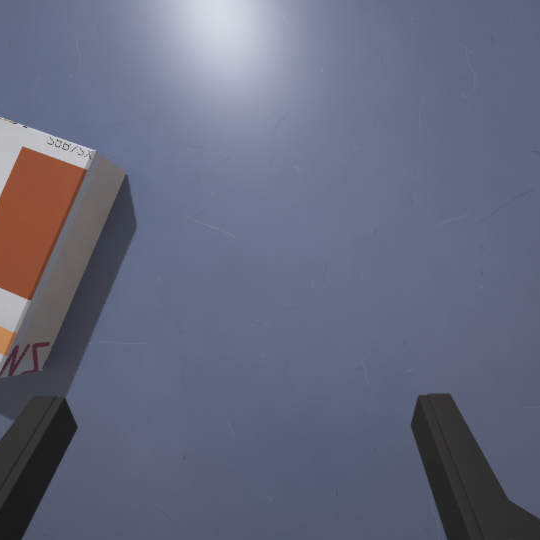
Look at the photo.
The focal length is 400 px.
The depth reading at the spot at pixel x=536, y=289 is 14.0 centimeters.
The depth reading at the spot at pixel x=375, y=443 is 14.0 centimeters.
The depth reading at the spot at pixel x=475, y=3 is 15.5 centimeters.
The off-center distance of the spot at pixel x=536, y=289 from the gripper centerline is 9.9 centimeters to the right.
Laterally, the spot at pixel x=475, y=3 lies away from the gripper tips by 8.5 centimeters to the right.
